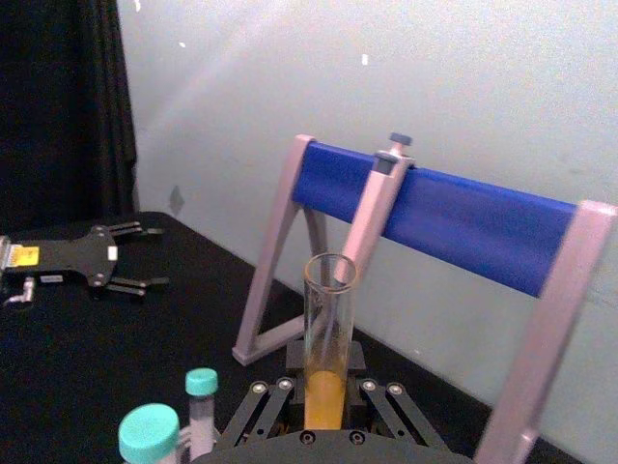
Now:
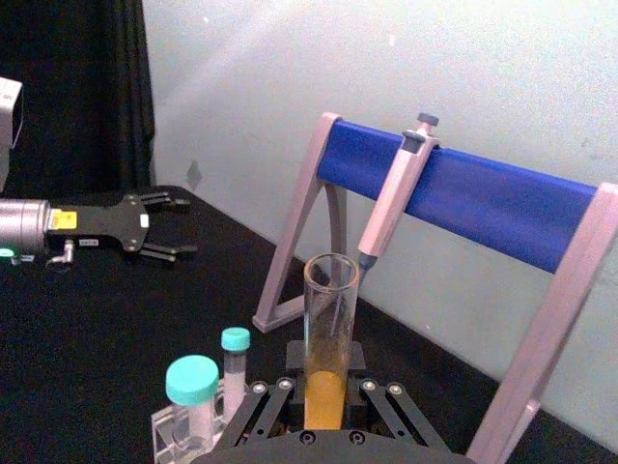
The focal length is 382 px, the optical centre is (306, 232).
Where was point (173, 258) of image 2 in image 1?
[142, 292]
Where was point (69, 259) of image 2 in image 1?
[28, 298]
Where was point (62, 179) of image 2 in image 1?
[41, 209]
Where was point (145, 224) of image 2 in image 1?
[113, 257]
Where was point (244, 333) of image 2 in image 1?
[211, 375]
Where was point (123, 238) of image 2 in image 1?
[88, 272]
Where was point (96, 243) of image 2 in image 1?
[59, 279]
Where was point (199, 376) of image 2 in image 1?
[154, 430]
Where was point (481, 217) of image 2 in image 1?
[460, 240]
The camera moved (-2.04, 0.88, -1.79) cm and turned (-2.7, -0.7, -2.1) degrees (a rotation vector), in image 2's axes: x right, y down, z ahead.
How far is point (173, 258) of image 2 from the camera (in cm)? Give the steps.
Match in image 1: (142, 292)
Lens distortion: small
With the camera's turn undone = (142, 292) rotated by (2.7, 0.7, 2.1) degrees = (147, 268)
Parallax in x = 147 − 173 = -26 px
Pixels from centre = 147 − 306 = -159 px
Depth = (focal length × move right − pixels from centre × move ahead) / parallax = (382 × (-2.04) − (-159) × (-1.79)) / (-26) = (-779.28 − 284.61) / (-26) = -1063.89 / (-26) = 40.9 cm
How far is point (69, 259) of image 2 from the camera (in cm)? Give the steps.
Match in image 1: (28, 298)
Lens distortion: small
With the camera's turn undone = (28, 298) rotated by (2.7, 0.7, 2.1) degrees = (35, 269)
Parallax in x = 35 − 69 = -34 px
Pixels from centre = 35 − 306 = -271 px
Depth = (focal length × move right − pixels from centre × move ahead) / parallax = (382 × (-2.04) − (-271) × (-1.79)) / (-34) = (-779.28 − 485.09) / (-34) = -1264.37 / (-34) = 37.2 cm
